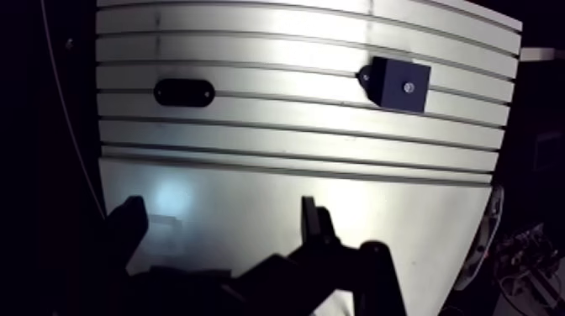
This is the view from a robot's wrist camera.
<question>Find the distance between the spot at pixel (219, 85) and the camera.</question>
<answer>509 mm</answer>
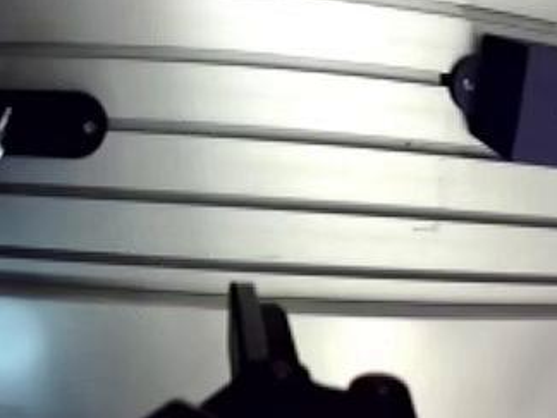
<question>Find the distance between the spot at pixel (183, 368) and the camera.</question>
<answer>496 mm</answer>
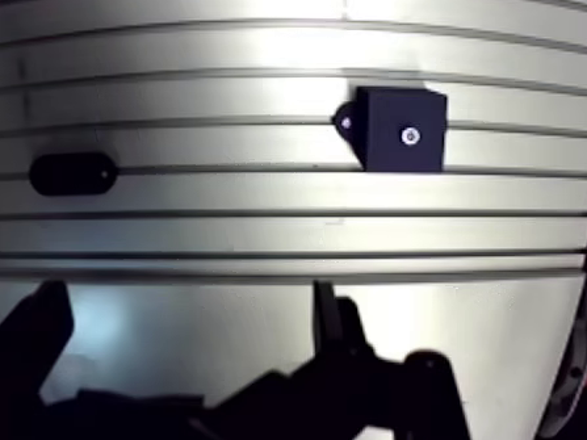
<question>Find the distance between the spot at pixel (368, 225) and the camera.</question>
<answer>551 mm</answer>
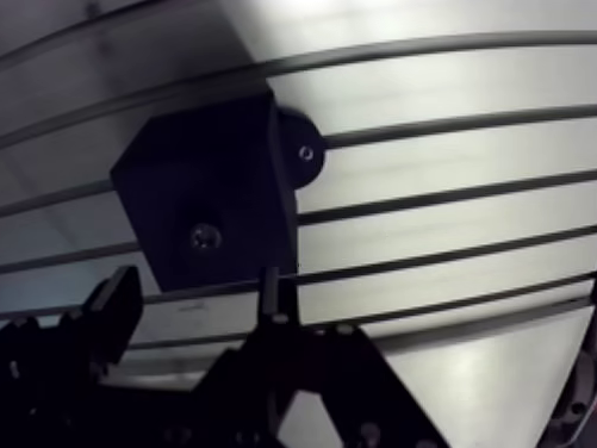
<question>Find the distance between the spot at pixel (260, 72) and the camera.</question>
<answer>242 mm</answer>
